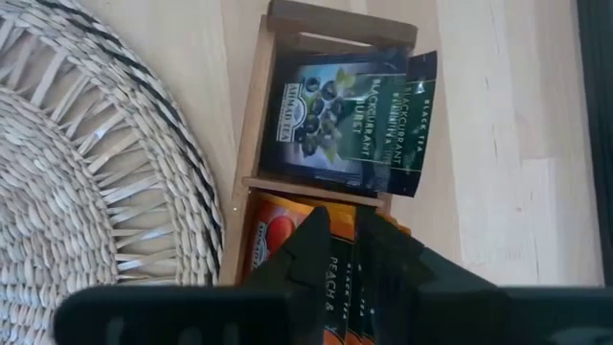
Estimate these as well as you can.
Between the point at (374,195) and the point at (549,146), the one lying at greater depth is the point at (549,146).
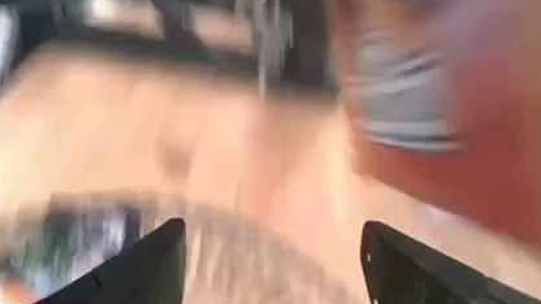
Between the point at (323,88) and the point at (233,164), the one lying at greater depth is the point at (323,88).
